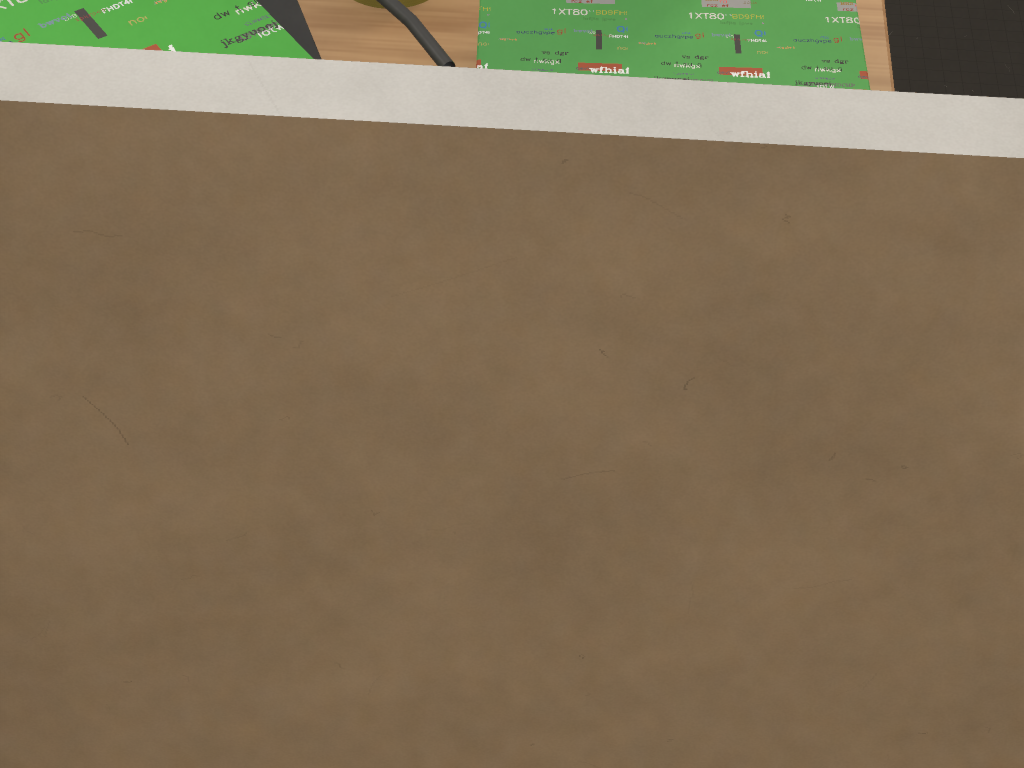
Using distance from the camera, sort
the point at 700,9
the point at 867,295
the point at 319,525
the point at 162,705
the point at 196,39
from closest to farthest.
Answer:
the point at 867,295 → the point at 319,525 → the point at 162,705 → the point at 196,39 → the point at 700,9

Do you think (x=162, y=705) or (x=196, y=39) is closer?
(x=162, y=705)

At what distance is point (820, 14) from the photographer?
899mm

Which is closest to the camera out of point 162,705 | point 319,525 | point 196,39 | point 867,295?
point 867,295

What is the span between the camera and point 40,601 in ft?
1.818

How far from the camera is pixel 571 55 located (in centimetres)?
87.4

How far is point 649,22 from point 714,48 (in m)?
0.035

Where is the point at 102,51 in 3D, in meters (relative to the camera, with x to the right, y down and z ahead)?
(-0.092, -0.074, 0.422)

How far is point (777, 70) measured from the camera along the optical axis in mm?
870

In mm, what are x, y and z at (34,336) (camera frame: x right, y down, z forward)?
(-118, -12, 467)

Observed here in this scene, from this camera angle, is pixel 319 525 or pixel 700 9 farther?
pixel 700 9

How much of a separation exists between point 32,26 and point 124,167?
1.478ft

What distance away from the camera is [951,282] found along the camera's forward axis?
434 millimetres

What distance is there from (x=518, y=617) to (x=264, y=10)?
0.404 m

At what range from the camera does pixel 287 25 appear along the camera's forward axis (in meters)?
0.872

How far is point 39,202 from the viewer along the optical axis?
1.419 ft

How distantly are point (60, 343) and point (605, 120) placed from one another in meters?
0.152

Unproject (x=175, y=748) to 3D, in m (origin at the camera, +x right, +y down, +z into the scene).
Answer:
(-0.109, 0.119, 0.613)

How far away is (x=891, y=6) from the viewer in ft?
8.311

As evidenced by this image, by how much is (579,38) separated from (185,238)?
0.475 m

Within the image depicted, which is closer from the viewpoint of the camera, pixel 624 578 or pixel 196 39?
pixel 624 578

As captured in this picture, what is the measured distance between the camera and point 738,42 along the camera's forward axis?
34.77 inches

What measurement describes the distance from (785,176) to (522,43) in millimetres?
483
